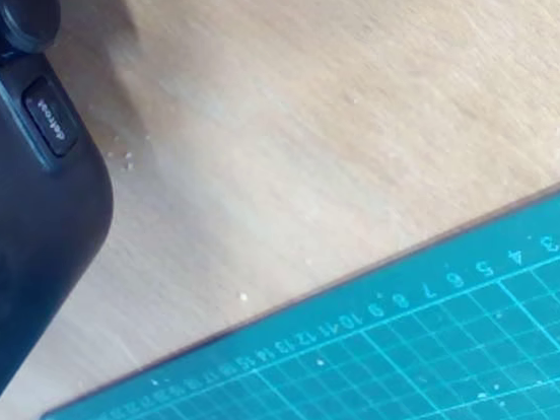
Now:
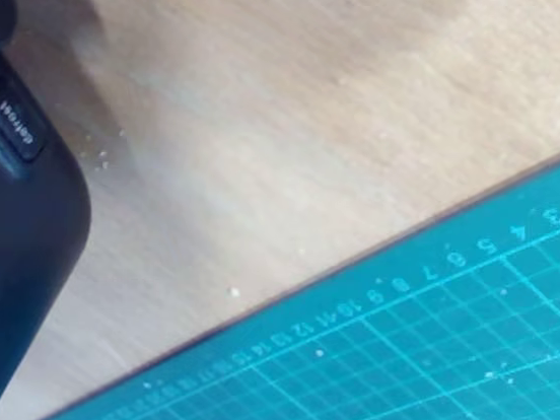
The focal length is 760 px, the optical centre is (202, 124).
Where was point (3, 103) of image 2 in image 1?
[41, 101]
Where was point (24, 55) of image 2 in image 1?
[64, 58]
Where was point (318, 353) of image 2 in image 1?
[318, 363]
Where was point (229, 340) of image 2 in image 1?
[235, 343]
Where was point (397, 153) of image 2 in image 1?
[405, 173]
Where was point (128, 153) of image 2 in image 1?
[152, 156]
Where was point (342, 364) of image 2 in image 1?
[341, 375]
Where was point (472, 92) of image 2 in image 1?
[478, 120]
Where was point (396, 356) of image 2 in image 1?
[394, 370]
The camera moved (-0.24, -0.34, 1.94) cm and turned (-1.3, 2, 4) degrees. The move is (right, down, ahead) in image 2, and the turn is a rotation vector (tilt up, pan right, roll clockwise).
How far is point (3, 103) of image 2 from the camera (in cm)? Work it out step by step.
Match in image 1: (41, 101)
Lens distortion: small
With the camera's turn undone = (41, 101) rotated by (1.3, -2, -4) degrees = (11, 96)
Disparity in x = 11 - 3 = 8 px, too small to triangulate
Depth by eye ~ 26.8 cm
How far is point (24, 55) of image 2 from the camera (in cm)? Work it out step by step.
Match in image 1: (64, 58)
Lens distortion: small
With the camera's turn undone = (64, 58) rotated by (1.3, -2, -4) degrees = (31, 51)
Disparity in x = 31 - 24 = 7 px, too small to triangulate
Depth by eye ~ 31.8 cm
